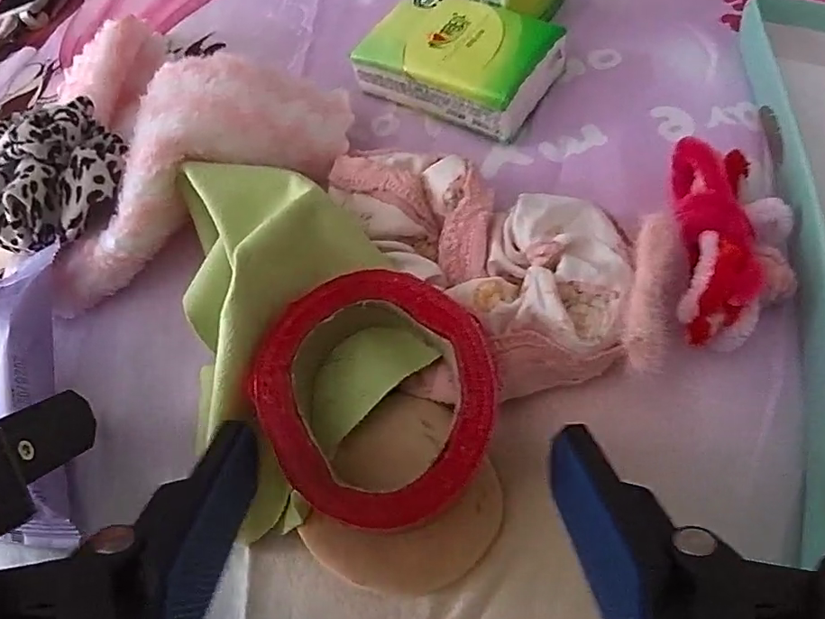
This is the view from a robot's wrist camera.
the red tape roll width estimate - 2.0 inches
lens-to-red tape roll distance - 4.8 inches
